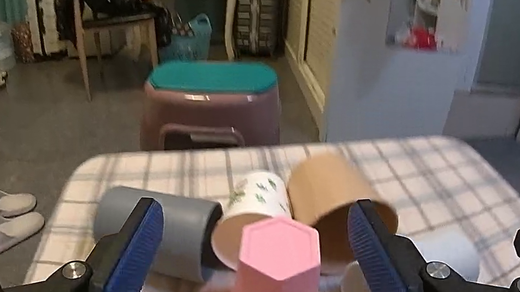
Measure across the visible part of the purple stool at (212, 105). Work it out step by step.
Real size ≈ 31.9 cm
Edge pixels: (144, 105), (279, 105)
Size in pixels = 279 - 144 = 135 px
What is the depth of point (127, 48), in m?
2.59
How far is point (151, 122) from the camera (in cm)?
75.8
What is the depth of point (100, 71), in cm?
214.9
